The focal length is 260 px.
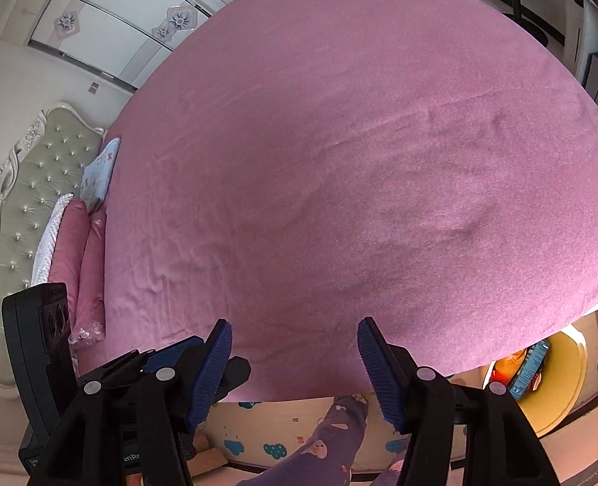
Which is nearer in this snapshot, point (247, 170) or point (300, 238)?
point (300, 238)

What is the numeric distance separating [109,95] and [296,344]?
293.2 centimetres

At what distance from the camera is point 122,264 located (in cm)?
79.4

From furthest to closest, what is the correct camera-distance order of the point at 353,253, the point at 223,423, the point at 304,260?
the point at 223,423 → the point at 304,260 → the point at 353,253

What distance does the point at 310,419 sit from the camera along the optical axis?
0.79 meters

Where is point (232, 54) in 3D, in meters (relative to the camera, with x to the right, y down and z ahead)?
(-0.223, -0.652, 0.708)

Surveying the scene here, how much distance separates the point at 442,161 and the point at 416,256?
13.7 cm

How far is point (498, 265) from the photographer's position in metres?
0.24

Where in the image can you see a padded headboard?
[30,192]

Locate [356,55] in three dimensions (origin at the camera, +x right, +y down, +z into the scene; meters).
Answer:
(0.118, -0.382, 0.422)

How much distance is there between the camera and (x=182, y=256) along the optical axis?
565mm

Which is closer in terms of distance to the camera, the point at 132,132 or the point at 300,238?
the point at 300,238

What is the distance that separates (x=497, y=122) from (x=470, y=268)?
0.719ft

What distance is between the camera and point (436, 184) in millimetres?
302

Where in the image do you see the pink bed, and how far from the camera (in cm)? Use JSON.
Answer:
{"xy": [358, 162], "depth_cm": 37.2}

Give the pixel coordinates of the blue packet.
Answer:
(529, 367)

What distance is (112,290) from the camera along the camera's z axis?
823mm

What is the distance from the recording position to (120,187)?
3.242ft

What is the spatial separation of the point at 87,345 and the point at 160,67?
170.8 cm

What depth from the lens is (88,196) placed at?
3.841 feet
